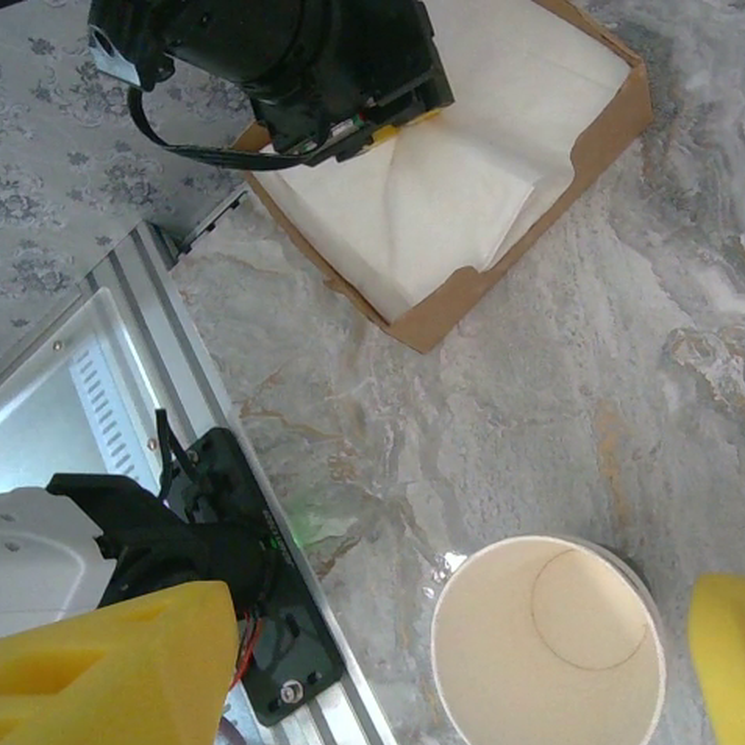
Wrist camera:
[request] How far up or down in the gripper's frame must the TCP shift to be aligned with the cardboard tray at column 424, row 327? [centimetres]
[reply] Down by 5.9 centimetres.
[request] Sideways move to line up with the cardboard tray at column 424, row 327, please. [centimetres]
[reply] Left by 1.9 centimetres.
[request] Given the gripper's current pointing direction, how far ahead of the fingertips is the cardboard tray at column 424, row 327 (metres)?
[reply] 0.277 metres.
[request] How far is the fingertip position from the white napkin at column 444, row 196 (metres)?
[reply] 0.334 metres.
